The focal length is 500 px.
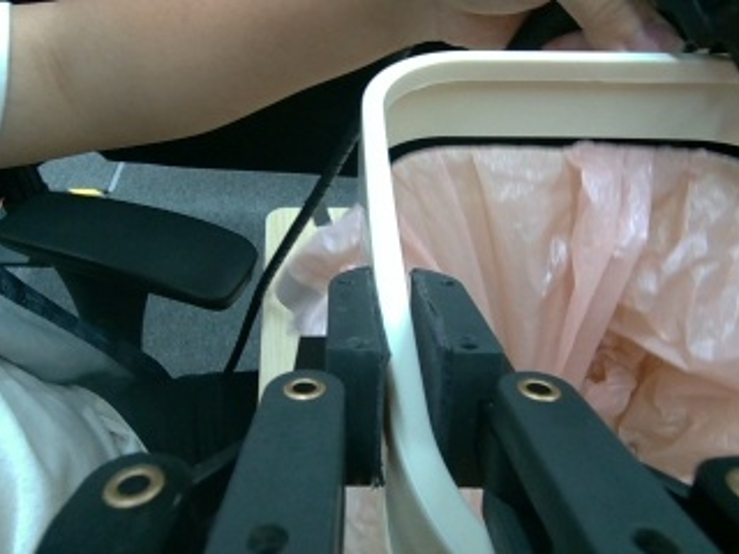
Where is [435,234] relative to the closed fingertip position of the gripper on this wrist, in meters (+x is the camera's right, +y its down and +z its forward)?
(0.021, -0.023, 0.084)

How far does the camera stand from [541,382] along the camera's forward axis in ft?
0.243

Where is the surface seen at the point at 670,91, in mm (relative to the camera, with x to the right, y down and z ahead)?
(109, -68, 186)

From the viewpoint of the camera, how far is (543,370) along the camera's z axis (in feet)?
0.733

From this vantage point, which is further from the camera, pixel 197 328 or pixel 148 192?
pixel 148 192

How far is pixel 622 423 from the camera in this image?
248mm

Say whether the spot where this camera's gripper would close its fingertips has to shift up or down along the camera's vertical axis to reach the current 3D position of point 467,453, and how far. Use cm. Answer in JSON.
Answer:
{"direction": "down", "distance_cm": 2.2}

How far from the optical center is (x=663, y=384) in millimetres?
229

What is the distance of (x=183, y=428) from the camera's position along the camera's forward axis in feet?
1.624

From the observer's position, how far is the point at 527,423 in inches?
2.57

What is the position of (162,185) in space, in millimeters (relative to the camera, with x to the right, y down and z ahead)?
(-666, -294, 1585)

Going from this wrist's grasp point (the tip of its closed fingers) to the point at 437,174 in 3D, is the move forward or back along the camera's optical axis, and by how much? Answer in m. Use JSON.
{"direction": "forward", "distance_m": 0.082}

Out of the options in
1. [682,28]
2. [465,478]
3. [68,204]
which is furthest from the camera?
[68,204]

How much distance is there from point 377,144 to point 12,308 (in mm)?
354

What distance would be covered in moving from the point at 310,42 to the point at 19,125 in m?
0.189

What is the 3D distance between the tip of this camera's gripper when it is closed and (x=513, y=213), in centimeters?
11.0

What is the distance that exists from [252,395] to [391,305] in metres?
0.469

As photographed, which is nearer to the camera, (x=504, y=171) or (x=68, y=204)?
(x=504, y=171)

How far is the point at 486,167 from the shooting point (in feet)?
0.649

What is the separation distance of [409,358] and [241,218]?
59.01 inches

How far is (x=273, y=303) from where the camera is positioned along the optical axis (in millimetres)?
520

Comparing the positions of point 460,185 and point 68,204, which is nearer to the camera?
point 460,185

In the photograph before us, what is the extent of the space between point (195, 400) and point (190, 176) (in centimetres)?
127.0

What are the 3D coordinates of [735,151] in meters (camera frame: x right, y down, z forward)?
(0.145, -0.050, 0.204)

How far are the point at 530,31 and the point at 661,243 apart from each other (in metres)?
0.113

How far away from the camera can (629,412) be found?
0.809ft

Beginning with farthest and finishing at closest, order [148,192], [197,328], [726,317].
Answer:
[148,192], [197,328], [726,317]
